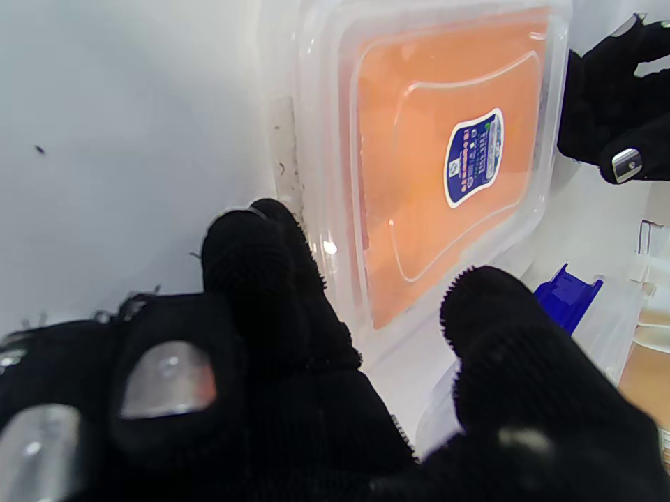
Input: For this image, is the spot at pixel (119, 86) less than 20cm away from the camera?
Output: Yes
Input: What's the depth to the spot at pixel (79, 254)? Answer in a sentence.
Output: The distance from the camera to the spot at pixel (79, 254) comes out to 8.3cm.
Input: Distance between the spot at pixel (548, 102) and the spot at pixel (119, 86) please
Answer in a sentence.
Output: As the crow flies, the spot at pixel (548, 102) to the spot at pixel (119, 86) is 26.3cm.
